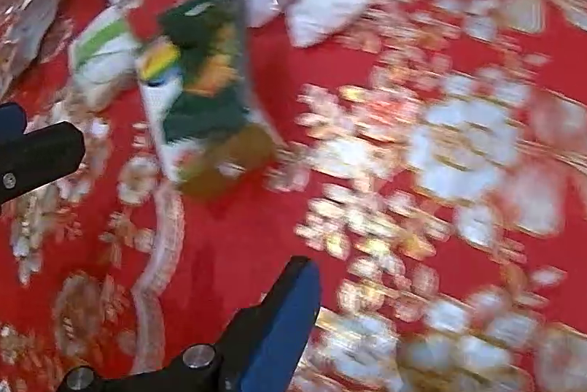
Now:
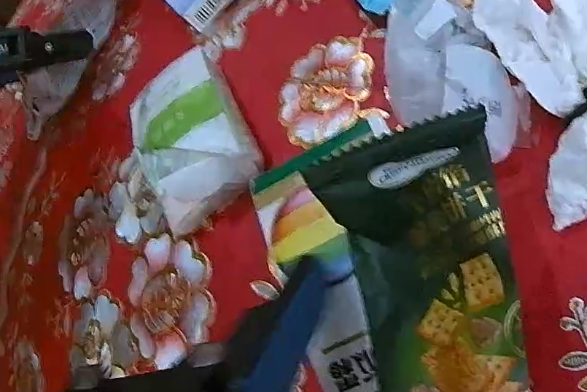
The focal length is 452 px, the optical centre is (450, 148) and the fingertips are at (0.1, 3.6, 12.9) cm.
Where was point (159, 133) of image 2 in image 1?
[86, 51]
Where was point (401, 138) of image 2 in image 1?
out of view
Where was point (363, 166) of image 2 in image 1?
[183, 9]
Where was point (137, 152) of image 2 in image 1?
[72, 75]
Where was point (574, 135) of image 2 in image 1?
out of view
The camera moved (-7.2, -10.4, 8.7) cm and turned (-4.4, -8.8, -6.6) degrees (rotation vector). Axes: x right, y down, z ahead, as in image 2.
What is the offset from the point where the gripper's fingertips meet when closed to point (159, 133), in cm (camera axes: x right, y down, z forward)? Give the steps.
Same point in image 1: (86, 51)
Lens distortion: too large to triangulate
Estimated depth ≈ 16.9 cm
Right of the camera ≈ -12.8 cm
Down from the camera ≈ -0.7 cm
Offset = (right, down, depth) - fingertips = (-12.8, -0.7, 16.9) - (0.1, 3.6, 12.9) = (-12.9, -4.3, 4.0) cm
If I closed now, would that point be between the fingertips? no
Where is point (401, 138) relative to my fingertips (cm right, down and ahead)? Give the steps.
Same point in image 1: out of view, so can't triangulate
Estimated depth ≈ 11.9 cm
Right of the camera = (x - centre x) · depth / focal length = (401 - 450) · 11.9 / 452 = -1.3 cm
Down from the camera = (y - centre y) · depth / focal length = (138 - 148) · 11.9 / 452 = -0.3 cm
Offset = (right, down, depth) - fingertips = (-1.3, -0.3, 11.9) - (0.1, 3.6, 12.9) = (-1.4, -3.9, -1.0) cm
If I closed now, would that point be between the fingertips? no
